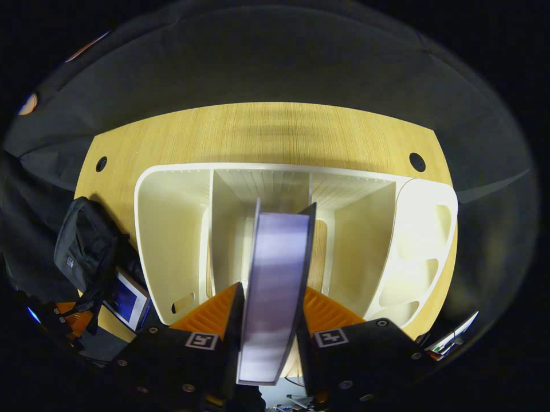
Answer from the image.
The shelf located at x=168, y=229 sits 0.208 metres from the camera.
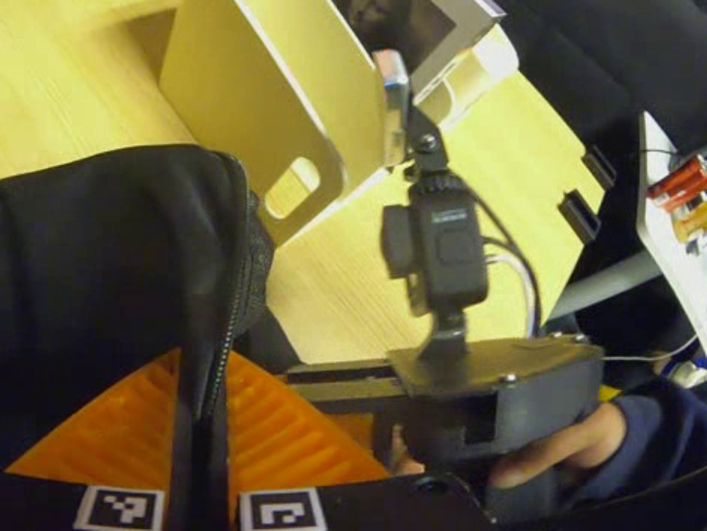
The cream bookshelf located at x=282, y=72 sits 0.297 metres from the camera.
